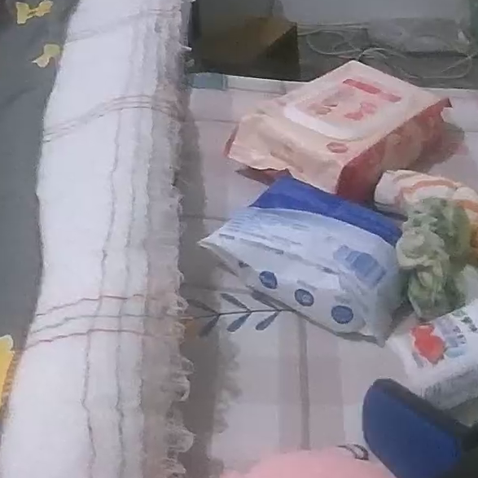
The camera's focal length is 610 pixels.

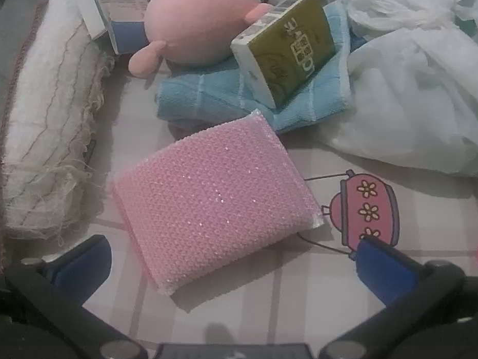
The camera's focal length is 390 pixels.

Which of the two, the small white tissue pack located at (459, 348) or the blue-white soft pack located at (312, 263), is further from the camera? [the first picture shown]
blue-white soft pack
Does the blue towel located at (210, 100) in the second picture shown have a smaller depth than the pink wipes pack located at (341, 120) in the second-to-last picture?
Yes
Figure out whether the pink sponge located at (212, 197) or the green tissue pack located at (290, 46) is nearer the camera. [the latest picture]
pink sponge
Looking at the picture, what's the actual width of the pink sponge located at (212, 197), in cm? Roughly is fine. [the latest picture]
11
